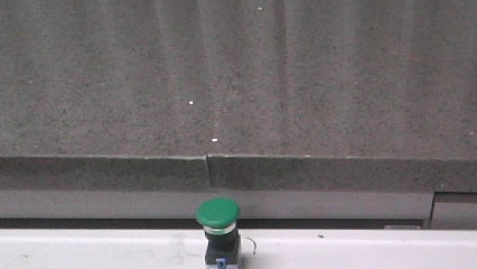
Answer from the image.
Is the green button more than 6.2 cm wide, edge to edge? Write 1 for yes and 0 for no.
0
Compute the depth of the green button in camera coordinates. Round it.
49 cm
